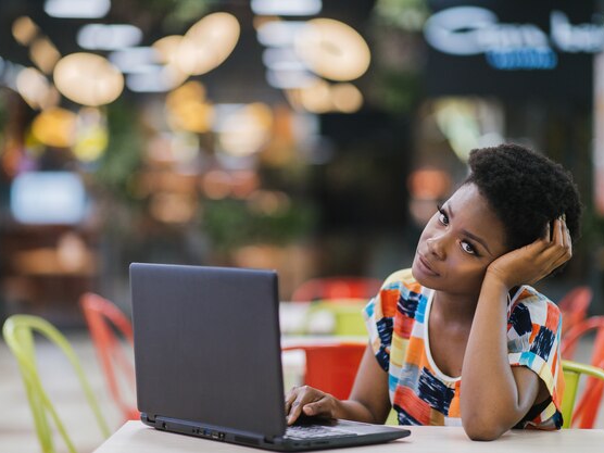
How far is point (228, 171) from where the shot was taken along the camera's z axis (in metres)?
14.8

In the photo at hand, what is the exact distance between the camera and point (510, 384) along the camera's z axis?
277 cm

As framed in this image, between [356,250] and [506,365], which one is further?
[356,250]

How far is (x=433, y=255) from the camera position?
2865mm

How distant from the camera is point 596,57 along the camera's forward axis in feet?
43.0

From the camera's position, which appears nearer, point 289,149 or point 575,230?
point 575,230

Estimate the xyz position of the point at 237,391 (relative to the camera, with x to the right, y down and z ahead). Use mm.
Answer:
(-100, 255, 2506)

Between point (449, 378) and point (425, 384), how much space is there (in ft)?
0.28

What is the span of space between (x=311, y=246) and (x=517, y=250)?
11.7m

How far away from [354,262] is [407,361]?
1174 centimetres

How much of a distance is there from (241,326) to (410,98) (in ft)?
37.2

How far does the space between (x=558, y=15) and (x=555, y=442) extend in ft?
34.4

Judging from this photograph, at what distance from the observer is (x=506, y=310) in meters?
2.89

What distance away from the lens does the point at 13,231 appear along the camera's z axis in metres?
14.2

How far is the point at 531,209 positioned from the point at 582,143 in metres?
10.8

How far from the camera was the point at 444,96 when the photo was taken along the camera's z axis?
1313 cm

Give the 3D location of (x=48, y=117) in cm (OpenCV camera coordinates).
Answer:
(-219, -94, 1405)

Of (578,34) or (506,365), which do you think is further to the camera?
(578,34)

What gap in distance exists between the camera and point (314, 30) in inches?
548

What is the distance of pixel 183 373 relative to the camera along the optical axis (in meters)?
2.64

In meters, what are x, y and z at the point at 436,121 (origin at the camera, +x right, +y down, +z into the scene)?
(1.12, -0.88, 13.62)
